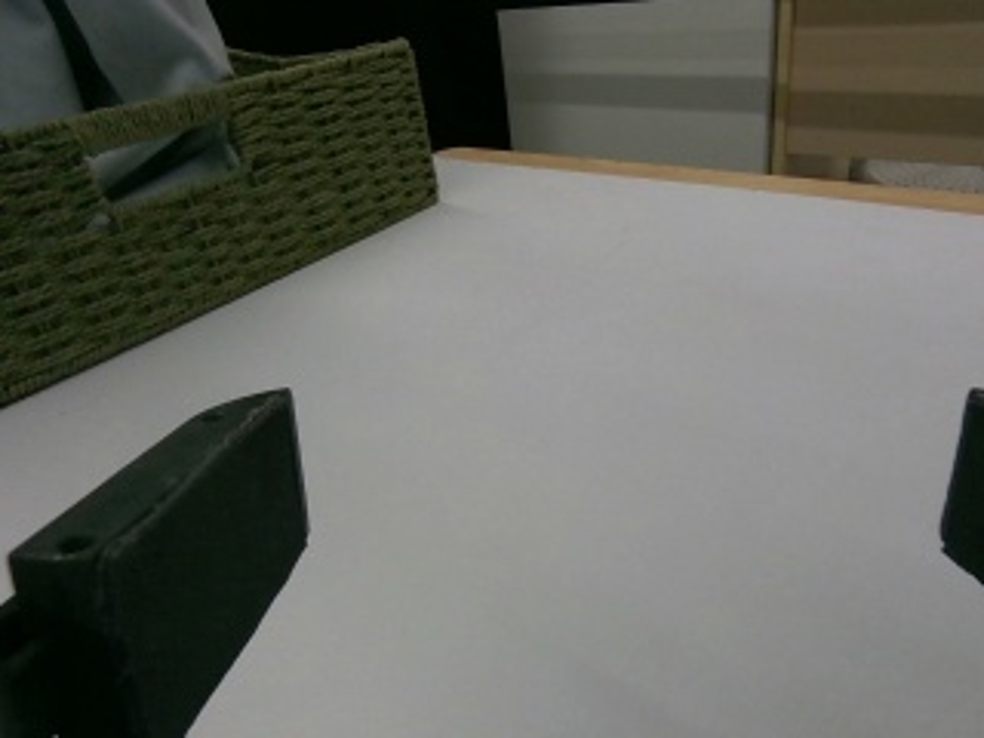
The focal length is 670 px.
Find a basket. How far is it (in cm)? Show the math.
Position in the image: (56, 272)
Edges: (99, 111), (193, 318)
Span in the image = √((193 − 99)² + (318 − 111)²) = 227 px
Actual span ≈ 11.7 cm
Depth = focal length × actual span ÷ span in the image = 670 × 11.7 ÷ 227 = 34.5 cm
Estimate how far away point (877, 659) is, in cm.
17.1
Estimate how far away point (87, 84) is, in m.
0.38
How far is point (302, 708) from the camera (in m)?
0.18
